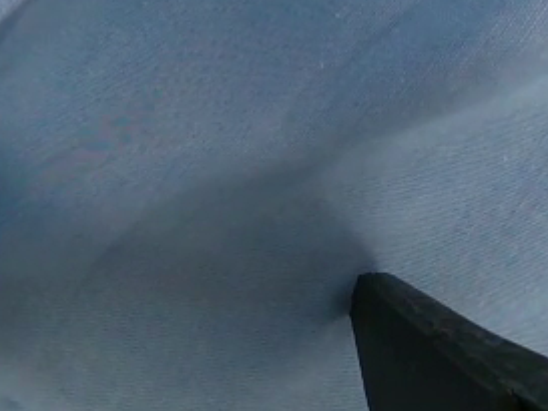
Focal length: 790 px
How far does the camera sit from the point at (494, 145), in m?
0.145

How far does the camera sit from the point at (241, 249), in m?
0.149

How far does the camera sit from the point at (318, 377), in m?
0.159

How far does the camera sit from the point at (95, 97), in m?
0.137

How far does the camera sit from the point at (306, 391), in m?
0.159

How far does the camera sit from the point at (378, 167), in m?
0.145

